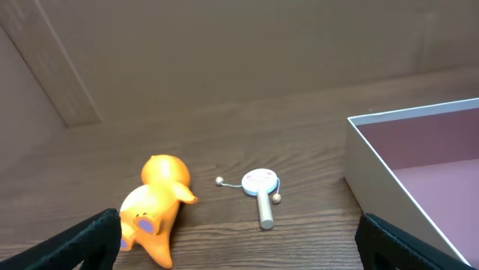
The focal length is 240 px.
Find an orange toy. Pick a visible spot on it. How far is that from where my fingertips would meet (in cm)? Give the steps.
Where the fingertips would meet: pixel (238, 221), depth ≈ 9.5 cm
Orange toy: pixel (150, 205), depth ≈ 24.7 cm
Forward = object depth - fingertip depth = 24.7 - 9.5 = 15.2 cm
Right of the fingertips ≈ -9.1 cm
Down from the fingertips ≈ 3.8 cm
Total distance = √(forward² + right² + down²) = √(15.2² + (-9.1)² + 3.8²) = 18.1 cm
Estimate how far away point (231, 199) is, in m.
0.33
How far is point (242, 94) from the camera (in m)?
0.60
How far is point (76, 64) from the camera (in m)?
0.57
